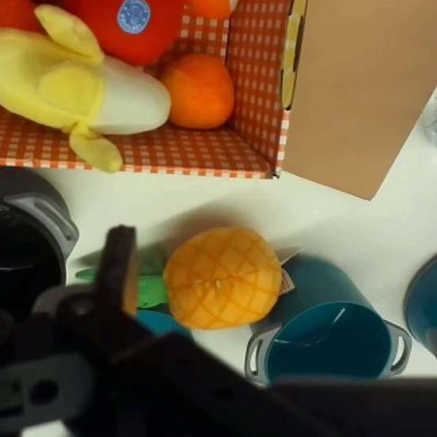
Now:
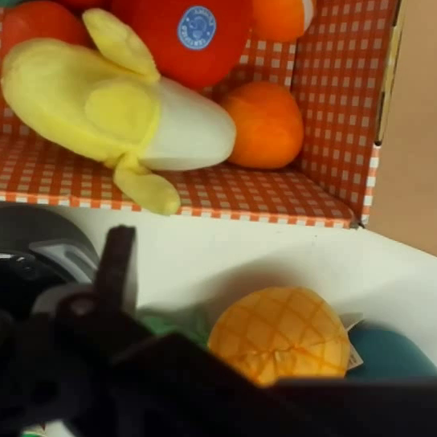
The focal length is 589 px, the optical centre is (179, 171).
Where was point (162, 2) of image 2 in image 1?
out of view
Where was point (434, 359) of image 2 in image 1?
[360, 285]
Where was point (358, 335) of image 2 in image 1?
[293, 265]
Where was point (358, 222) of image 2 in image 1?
[273, 173]
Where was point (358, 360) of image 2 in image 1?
[291, 285]
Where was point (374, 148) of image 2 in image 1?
[285, 112]
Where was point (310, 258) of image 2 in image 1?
[251, 201]
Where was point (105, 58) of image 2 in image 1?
[57, 43]
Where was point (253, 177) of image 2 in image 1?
[191, 137]
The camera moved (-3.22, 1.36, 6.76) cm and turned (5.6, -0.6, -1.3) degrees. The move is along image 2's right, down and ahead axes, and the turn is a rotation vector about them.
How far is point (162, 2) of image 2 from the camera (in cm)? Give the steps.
In image 1: out of view, so can't triangulate
Depth by eye ≈ 30.6 cm
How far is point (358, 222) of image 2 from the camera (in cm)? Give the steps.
In image 1: (273, 173)
Lens distortion: small
With the camera's turn undone = (273, 173) rotated by (-5.6, 0.6, 1.3) degrees = (279, 233)
Disparity in x = 279 - 358 = -79 px
Pixels from centre = 279 - 179 = 100 px
Depth = (focal length · move right - pixels from centre · move ahead) / disparity = (589 · (-3.22) - 100 · 6.76) / (-79) = (-1896.58 - 676) / (-79) = -2572.58 / (-79) = 32.6 cm
